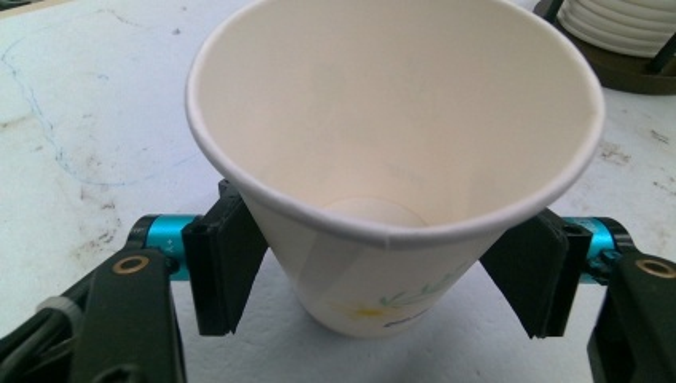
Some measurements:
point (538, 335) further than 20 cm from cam no
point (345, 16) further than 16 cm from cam no
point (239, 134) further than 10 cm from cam no
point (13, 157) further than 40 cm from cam no
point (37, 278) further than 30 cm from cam no
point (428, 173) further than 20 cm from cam no
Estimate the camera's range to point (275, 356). 10.7 cm
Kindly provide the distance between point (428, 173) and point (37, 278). 13.9 cm
